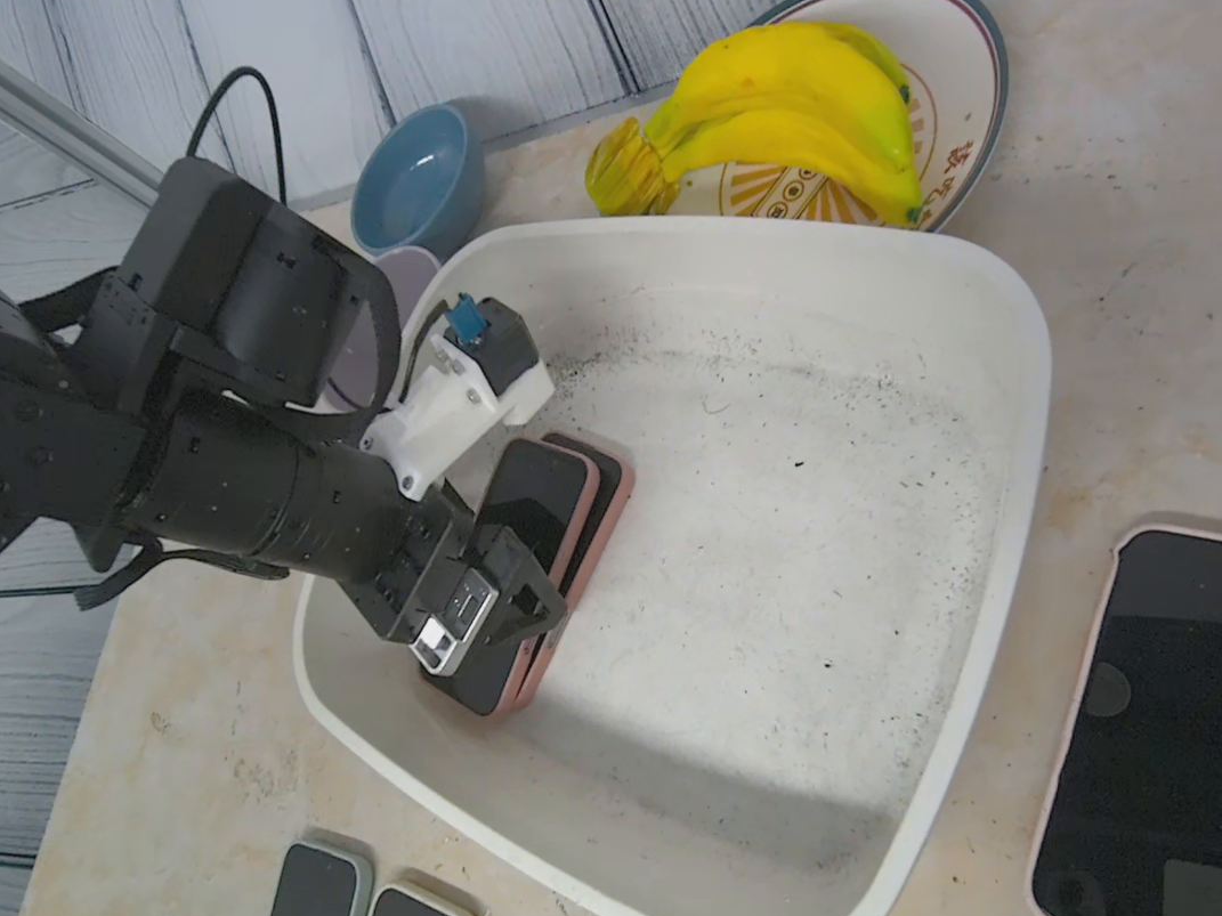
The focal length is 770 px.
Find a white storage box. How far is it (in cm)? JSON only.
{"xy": [807, 371], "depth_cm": 39.9}
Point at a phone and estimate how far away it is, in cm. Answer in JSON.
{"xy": [1195, 737], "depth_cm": 27.5}
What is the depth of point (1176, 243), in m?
0.334
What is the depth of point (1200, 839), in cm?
26.5
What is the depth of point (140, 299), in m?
0.232
